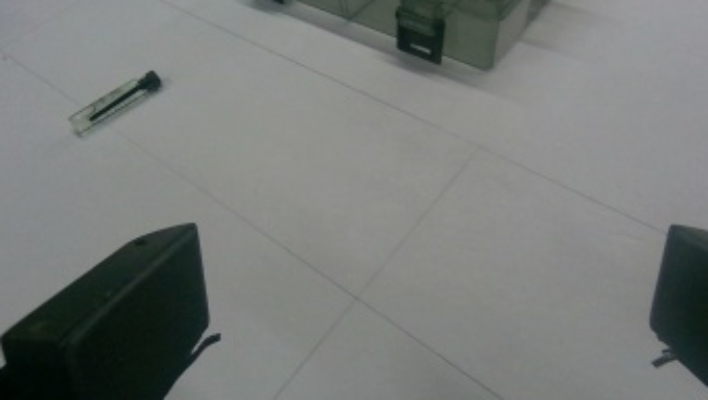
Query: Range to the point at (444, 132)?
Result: 22.2 cm.
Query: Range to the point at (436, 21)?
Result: 22.4 cm.
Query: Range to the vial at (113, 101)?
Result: 26.3 cm.
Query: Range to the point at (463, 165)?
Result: 20.9 cm.
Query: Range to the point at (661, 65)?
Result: 22.8 cm.
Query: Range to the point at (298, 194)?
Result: 21.3 cm.
